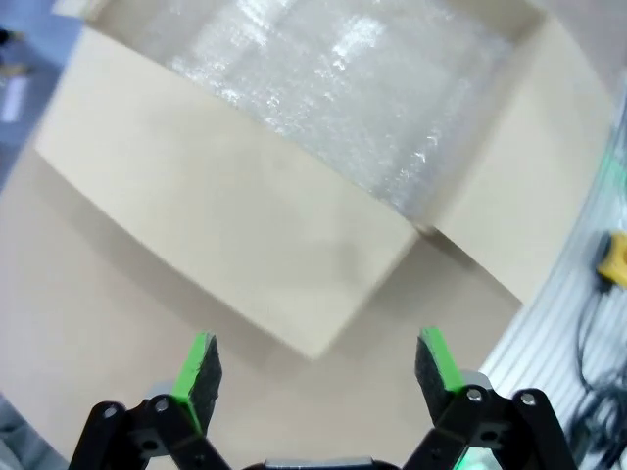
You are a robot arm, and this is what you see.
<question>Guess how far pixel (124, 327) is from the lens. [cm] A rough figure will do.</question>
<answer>33 centimetres</answer>
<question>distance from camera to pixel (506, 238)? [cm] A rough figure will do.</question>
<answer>24 centimetres</answer>
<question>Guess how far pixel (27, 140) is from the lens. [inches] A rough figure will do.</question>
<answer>13 inches</answer>
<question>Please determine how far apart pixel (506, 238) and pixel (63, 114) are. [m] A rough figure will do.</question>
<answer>0.39 metres</answer>
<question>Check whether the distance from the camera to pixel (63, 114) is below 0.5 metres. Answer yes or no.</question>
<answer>yes</answer>
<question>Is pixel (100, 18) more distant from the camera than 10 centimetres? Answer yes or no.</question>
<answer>yes</answer>
